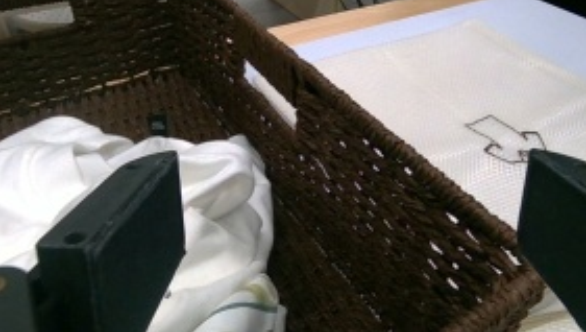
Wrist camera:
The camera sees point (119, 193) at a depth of 8.0 cm.
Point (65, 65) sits 38.8 cm from the camera.
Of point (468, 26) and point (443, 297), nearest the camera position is point (443, 297).
